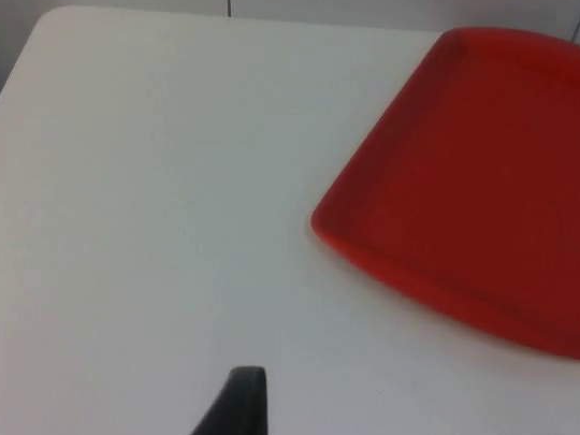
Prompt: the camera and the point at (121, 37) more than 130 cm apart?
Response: no

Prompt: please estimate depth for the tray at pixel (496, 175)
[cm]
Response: Somewhere near 62.3 cm.

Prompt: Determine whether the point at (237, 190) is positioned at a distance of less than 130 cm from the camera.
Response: yes

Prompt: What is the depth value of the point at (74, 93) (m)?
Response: The depth is 0.673 m.

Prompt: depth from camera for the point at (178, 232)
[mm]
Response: I'd estimate 568 mm.

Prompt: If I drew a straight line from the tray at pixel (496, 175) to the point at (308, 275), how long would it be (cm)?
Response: That's roughly 21.3 cm.

